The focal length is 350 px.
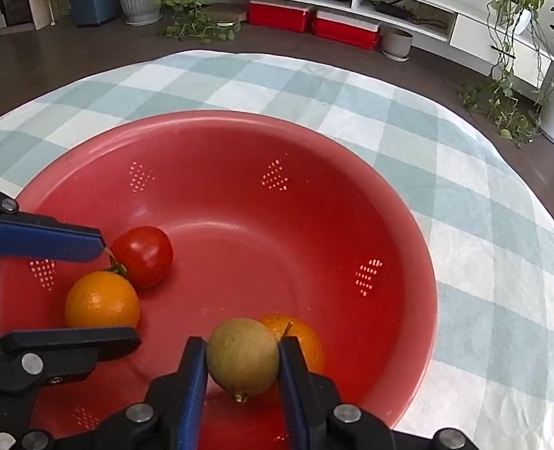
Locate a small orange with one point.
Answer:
[304,337]

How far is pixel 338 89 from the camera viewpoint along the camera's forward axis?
0.348 metres

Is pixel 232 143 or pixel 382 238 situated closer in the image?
pixel 382 238

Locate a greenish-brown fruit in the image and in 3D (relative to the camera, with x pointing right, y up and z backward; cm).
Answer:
(243, 366), at (-1.0, -4.3, -10.2)

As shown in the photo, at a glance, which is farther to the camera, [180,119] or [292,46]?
[292,46]

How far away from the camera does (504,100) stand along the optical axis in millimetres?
1374

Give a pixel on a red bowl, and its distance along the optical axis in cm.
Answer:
(228, 118), 19.5 cm

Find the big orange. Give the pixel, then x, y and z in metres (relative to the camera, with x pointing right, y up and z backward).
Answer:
(102, 302), at (-0.074, -0.033, -0.135)

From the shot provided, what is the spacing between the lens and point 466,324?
0.182m

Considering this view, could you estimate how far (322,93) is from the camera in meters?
0.338

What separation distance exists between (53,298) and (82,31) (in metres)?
2.543

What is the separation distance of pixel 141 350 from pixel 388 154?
0.236 meters

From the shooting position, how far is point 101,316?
0.132 metres

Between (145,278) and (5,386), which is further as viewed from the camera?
(145,278)

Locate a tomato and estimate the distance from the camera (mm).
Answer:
(143, 256), 163 mm

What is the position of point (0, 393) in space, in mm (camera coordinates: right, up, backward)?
(-75, -45, -66)

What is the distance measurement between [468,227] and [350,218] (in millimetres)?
122

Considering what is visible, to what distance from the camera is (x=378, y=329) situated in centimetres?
13.5

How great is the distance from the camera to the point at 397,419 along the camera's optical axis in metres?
0.095

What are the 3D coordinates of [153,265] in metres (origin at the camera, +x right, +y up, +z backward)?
(-0.061, -0.019, -0.165)

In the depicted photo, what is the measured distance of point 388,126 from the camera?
31.0 cm

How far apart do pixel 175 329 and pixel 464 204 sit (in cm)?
22.8
